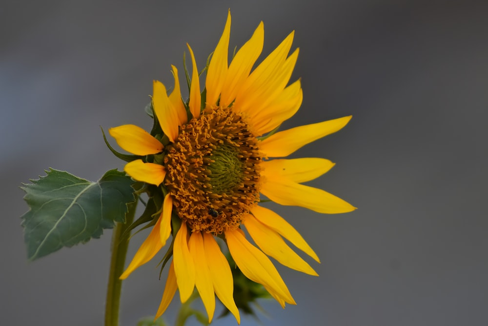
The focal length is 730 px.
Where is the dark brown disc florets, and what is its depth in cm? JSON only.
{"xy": [213, 170], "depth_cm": 39.2}
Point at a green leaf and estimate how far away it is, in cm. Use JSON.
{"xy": [72, 209], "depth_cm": 33.5}
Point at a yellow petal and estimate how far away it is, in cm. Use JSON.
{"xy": [218, 66], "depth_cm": 37.6}
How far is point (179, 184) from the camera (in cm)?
37.5
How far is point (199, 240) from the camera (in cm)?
38.8
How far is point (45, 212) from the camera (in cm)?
32.8
